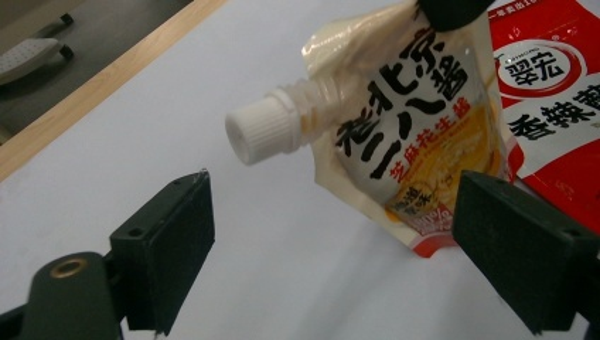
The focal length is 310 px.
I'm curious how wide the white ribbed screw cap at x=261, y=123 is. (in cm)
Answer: 2.2 centimetres
